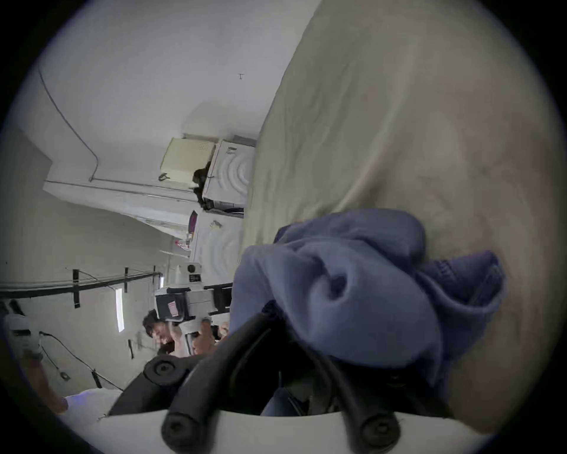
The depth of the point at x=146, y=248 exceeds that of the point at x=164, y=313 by 4.6 m.
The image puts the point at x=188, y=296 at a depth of 0.2 m.
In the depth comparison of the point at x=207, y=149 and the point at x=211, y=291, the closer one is the point at x=211, y=291.
